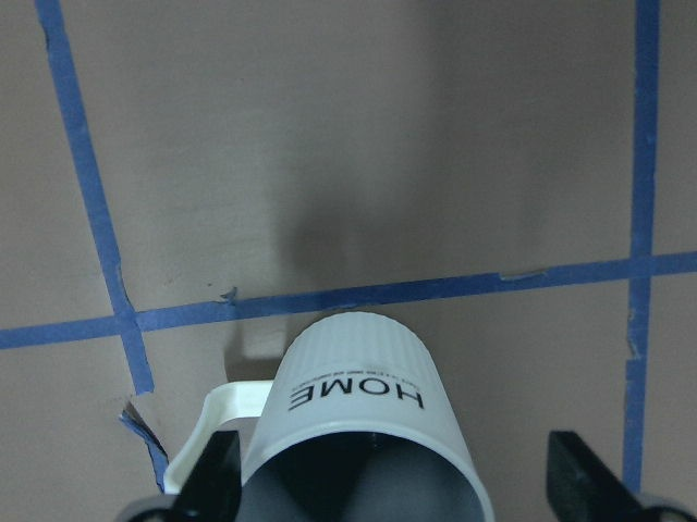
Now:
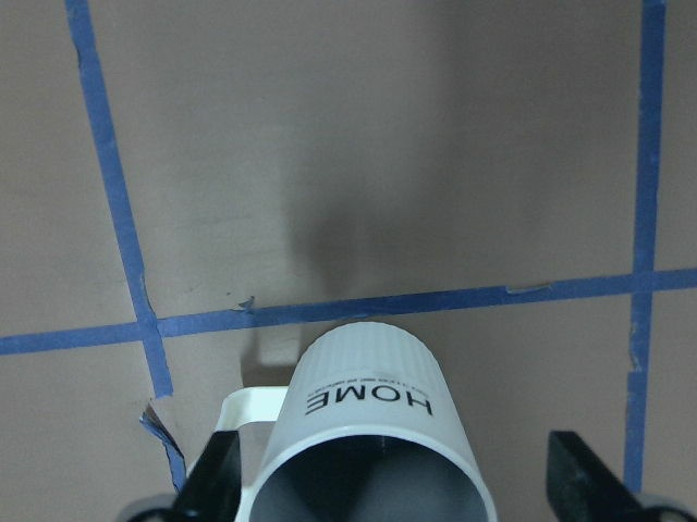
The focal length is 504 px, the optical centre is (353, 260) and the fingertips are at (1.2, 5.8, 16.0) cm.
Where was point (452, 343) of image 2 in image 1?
[444, 332]
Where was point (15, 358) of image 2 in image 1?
out of view
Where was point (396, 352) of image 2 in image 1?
[386, 343]
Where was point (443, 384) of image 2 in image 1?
[435, 375]
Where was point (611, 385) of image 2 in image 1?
[609, 373]
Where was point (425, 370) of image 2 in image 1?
[416, 361]
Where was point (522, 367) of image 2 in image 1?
[516, 356]
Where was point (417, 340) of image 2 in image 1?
[408, 330]
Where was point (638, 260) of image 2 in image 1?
[636, 244]
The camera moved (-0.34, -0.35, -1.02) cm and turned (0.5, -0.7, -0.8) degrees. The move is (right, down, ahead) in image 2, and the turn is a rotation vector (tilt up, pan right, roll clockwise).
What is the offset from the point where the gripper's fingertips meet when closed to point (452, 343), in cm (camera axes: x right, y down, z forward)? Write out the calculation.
Same point in image 1: (444, 332)
Lens distortion: small
Without the rotation = (444, 332) rotated by (-0.5, 0.7, 0.8) degrees = (449, 338)
Disparity in y = 338 - 343 = -5 px, too small to triangulate
Estimated depth: about 25.3 cm
Right of the camera = (x - centre x) * depth / focal length = (452 - 353) * 25.3 / 504 = 5.0 cm
Down from the camera = (y - centre y) * depth / focal length = (343 - 260) * 25.3 / 504 = 4.2 cm
Offset = (right, down, depth) - fingertips = (5.0, 4.2, 25.3) - (1.2, 5.8, 16.0) = (3.8, -1.6, 9.3) cm
Would the fingertips close on that exact spot? no
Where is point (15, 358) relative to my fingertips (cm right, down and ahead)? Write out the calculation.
Same point in image 1: out of view, so can't triangulate
Estimated depth: about 26.1 cm
Right of the camera = (x - centre x) * depth / focal length = (15 - 353) * 26.1 / 504 = -17.5 cm
Down from the camera = (y - centre y) * depth / focal length = (358 - 260) * 26.1 / 504 = 5.1 cm
Offset = (right, down, depth) - fingertips = (-17.5, 5.1, 26.1) - (1.2, 5.8, 16.0) = (-18.7, -0.7, 10.1) cm
Would the fingertips close on that exact spot? no
